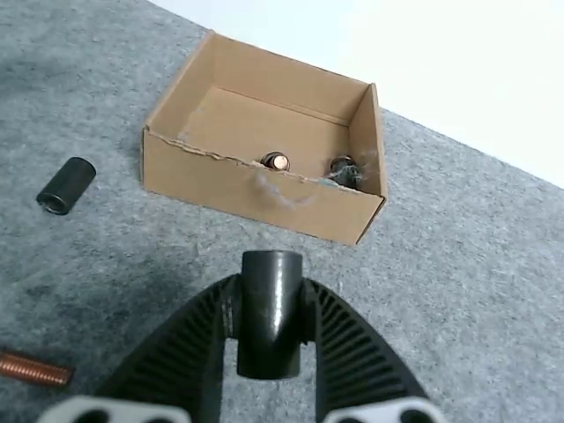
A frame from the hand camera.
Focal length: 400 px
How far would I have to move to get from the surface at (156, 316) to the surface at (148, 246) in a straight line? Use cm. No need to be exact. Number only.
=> 5
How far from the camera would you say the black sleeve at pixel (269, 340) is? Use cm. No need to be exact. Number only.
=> 12
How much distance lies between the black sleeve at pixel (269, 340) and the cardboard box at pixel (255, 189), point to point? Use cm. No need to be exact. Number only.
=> 14
